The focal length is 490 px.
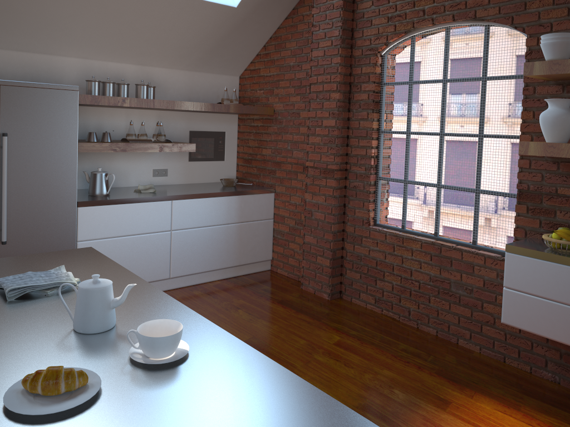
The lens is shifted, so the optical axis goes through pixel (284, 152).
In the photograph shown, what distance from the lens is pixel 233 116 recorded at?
5584 millimetres

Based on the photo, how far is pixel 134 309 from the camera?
1.58 metres

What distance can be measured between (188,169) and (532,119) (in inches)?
134

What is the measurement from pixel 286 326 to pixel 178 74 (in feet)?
9.13

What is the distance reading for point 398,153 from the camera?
25.4 ft

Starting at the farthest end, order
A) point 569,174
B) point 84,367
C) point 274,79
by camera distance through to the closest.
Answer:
point 274,79 → point 569,174 → point 84,367

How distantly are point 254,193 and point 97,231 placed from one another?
1.58 metres

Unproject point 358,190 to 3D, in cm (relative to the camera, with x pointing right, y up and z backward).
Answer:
(64, -34, -425)

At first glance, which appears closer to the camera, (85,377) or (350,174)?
(85,377)

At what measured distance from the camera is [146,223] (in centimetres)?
423

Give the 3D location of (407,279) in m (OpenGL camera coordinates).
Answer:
(0.96, -1.01, -3.85)

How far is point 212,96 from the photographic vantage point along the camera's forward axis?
539cm

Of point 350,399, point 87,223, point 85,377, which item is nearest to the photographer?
point 85,377

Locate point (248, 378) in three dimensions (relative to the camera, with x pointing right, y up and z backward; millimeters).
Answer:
(-88, -545, -1177)

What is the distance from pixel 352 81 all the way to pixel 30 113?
101 inches

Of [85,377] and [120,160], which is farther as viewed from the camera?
[120,160]

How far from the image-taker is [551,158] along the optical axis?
3.04 m

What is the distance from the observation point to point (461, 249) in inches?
138

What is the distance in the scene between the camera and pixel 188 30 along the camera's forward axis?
15.2 feet

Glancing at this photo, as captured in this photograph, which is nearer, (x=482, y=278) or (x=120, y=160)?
(x=482, y=278)

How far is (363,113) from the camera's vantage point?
165 inches

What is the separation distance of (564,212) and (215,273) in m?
3.06

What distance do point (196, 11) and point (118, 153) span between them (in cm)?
155
